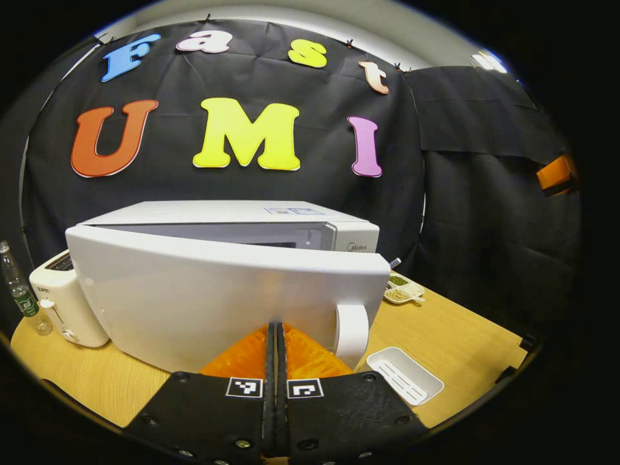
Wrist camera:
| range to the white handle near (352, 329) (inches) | 5 |
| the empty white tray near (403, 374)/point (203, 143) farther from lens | point (203, 143) |
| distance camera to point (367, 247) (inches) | 11 |
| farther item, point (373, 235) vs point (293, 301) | point (373, 235) |
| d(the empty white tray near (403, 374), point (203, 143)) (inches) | 30 |
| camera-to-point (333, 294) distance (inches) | 5 |
